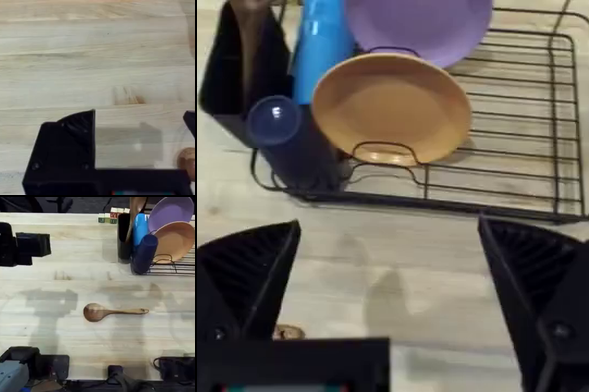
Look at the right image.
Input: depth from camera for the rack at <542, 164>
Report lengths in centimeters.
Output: 52.0 centimeters or so.
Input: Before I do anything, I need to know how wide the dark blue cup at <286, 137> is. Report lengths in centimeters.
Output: Close to 5.8 centimeters.
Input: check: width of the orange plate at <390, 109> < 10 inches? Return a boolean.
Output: True
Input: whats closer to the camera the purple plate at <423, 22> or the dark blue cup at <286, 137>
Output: Closer: the dark blue cup
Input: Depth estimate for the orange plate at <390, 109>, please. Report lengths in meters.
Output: It's roughly 0.451 meters from the lens.
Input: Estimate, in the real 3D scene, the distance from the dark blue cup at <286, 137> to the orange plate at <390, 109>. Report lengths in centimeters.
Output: Around 13.8 centimeters, point to point.
